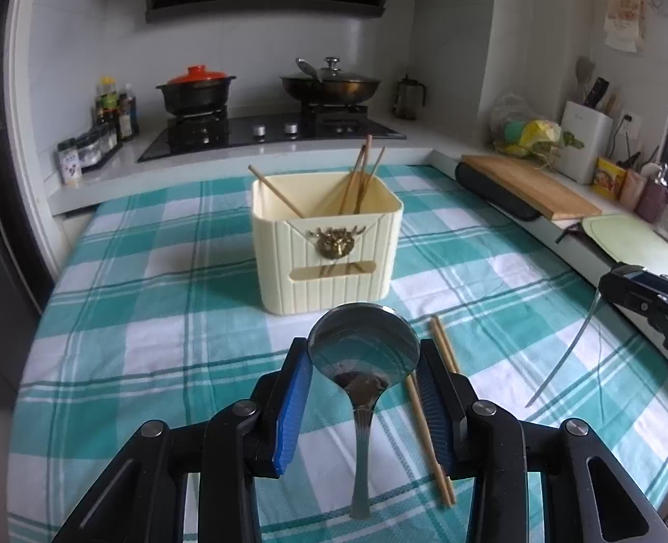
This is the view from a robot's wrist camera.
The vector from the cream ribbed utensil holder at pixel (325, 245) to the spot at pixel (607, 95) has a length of 41 in.
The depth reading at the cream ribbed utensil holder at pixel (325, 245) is 13 in.
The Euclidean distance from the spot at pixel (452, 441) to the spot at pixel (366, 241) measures 11 in.
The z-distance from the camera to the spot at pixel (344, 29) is 40 in.
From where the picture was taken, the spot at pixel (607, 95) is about 24 in away.
